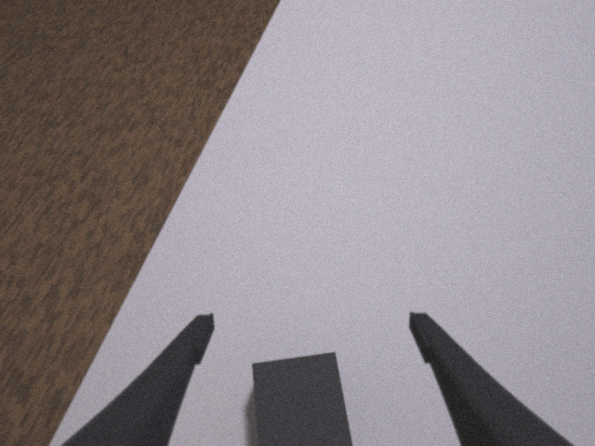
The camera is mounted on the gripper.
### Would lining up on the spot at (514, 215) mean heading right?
yes

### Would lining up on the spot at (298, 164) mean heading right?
no

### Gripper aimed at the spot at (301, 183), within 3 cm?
yes

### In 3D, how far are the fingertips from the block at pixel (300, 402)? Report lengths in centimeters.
15.9

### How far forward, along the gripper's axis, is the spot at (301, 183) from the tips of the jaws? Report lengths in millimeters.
296

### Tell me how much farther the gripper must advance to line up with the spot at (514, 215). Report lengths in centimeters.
27.5

